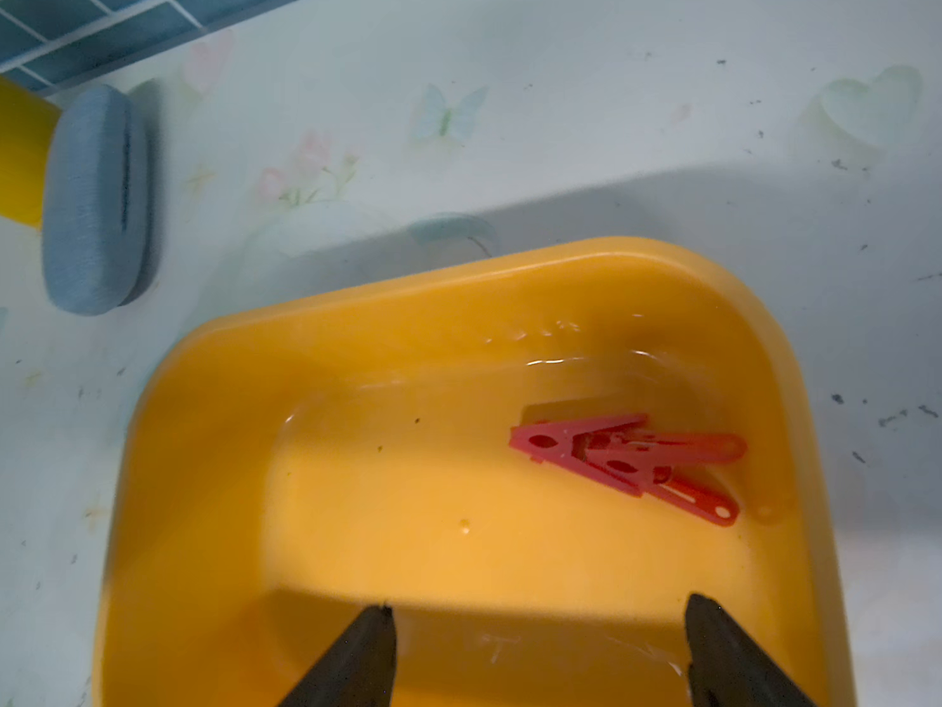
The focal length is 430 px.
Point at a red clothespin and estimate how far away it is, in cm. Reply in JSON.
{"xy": [626, 458], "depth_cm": 16.1}
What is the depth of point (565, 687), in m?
0.168
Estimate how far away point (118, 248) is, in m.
0.280
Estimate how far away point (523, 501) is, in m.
0.186
